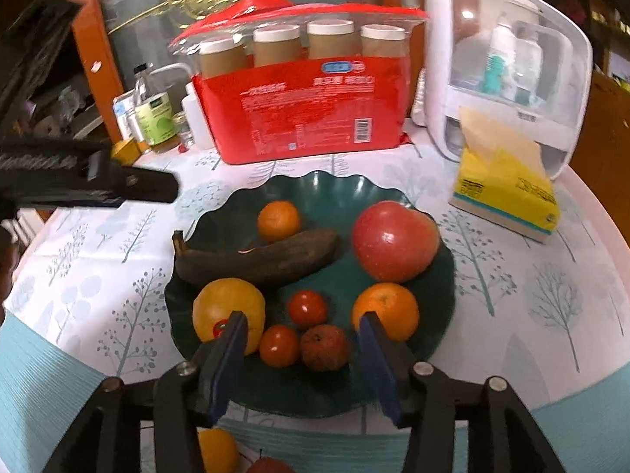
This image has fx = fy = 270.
* **the brown fruit at <324, 347> aperture needed:** 3 cm
* **proximity winner the dark green plate at <328, 192> vs the brown fruit at <324, 347>:** the brown fruit
* **the blackened banana at <259, 261> depth (from camera):** 20 cm
* **nearer of the red apple at <396, 239> and the tissue pack at <507, 183>:** the red apple
* **estimated 3D distance, the blackened banana at <259, 261> to the red apple at <396, 239>:** 10 cm
